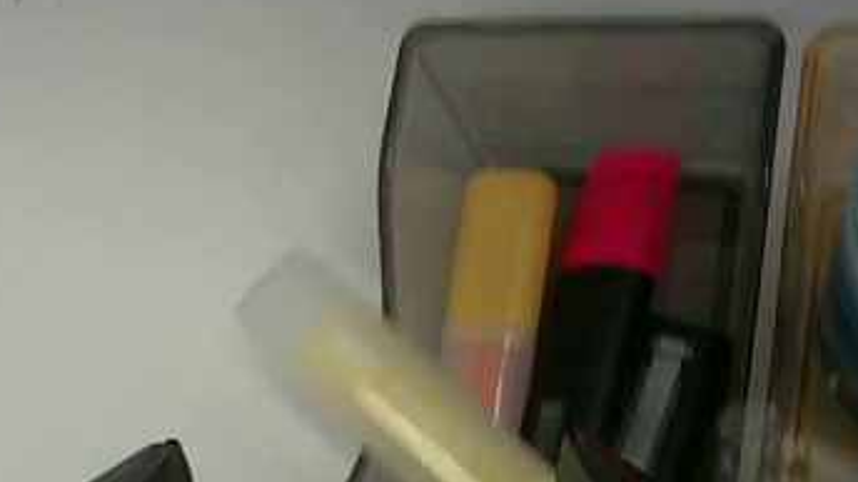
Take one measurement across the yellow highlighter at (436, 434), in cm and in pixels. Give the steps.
Actual size ≈ 2.4 cm
Endpoints: (395, 481), (471, 395)
Size in pixels = √((471 − 395)² + (481 − 395)²) = 115 px
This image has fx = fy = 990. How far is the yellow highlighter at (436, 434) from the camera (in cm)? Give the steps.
Distance from the camera = focal length × actual size ÷ size in pixels = 990 × 2.4 ÷ 115 = 20.7 cm
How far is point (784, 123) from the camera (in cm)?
19.8
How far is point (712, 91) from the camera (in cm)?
21.2
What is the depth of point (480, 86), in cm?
22.7
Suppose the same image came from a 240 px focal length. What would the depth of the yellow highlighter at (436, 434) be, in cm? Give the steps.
Distance from the camera = focal length × actual size ÷ size in pixels = 240 × 2.4 ÷ 115 = 5.0 cm
